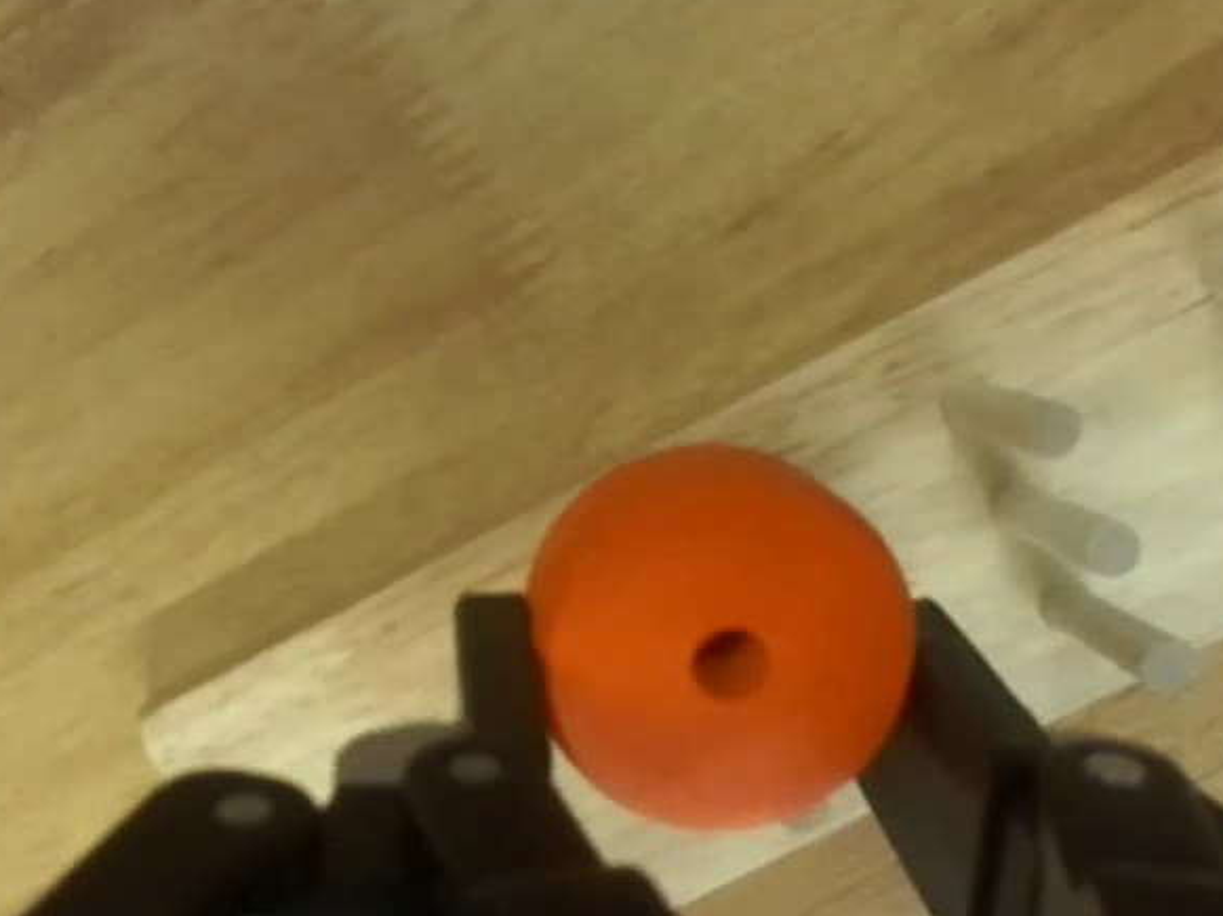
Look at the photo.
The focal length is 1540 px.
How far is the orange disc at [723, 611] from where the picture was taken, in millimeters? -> 150 millimeters
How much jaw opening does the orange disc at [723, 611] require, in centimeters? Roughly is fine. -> 4 centimeters
